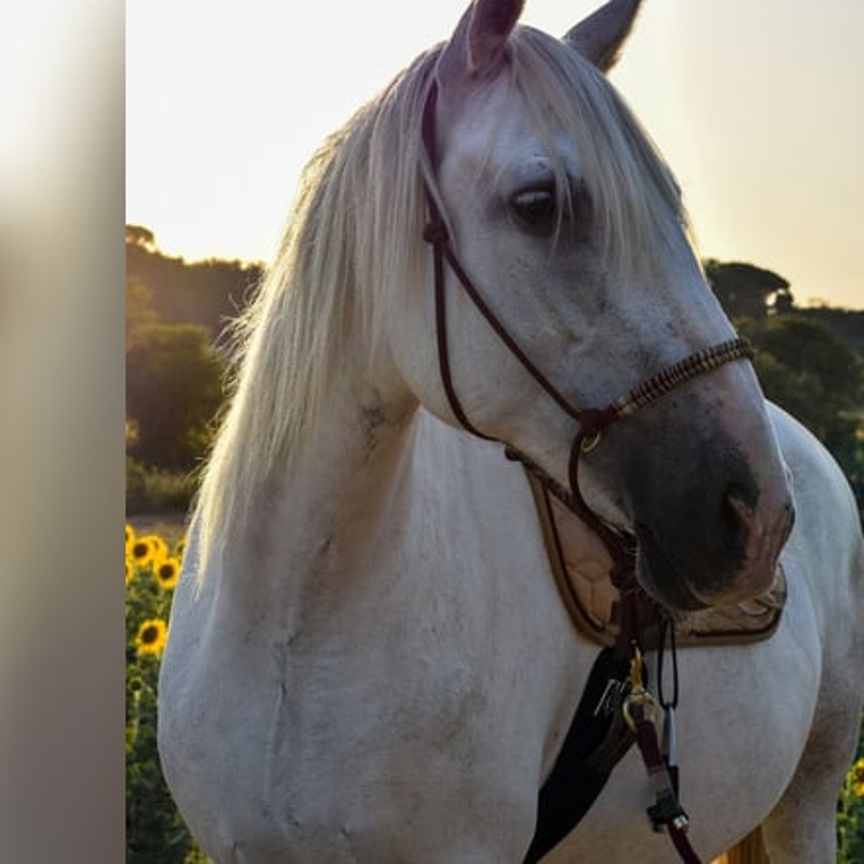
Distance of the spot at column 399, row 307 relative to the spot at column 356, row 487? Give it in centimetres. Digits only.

21.9

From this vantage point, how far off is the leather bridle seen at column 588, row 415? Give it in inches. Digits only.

73.4

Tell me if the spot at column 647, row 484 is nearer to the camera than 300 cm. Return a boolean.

True

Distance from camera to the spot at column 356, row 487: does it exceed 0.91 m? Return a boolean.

True

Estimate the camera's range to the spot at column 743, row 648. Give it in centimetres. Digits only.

267.0

